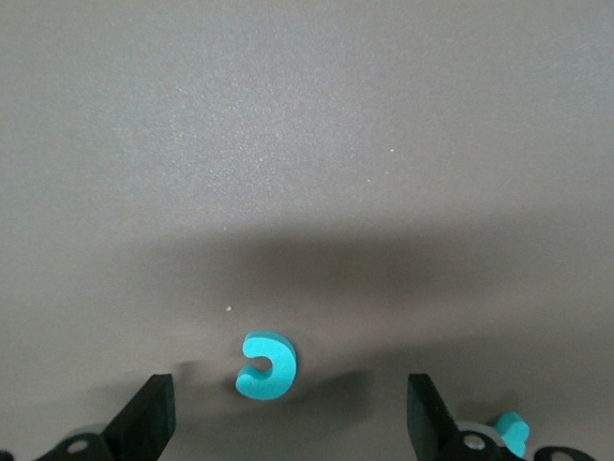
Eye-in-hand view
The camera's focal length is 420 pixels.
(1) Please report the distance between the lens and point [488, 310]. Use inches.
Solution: approximately 6.4 inches
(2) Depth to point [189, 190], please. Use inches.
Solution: approximately 6.2 inches
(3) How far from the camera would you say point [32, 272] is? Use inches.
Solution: approximately 6.3 inches
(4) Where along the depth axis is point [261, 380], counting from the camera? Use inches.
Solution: approximately 6.2 inches
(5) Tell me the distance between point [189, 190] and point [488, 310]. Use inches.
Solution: approximately 4.9 inches
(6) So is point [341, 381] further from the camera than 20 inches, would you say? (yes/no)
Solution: no
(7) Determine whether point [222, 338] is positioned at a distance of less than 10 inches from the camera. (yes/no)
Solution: yes
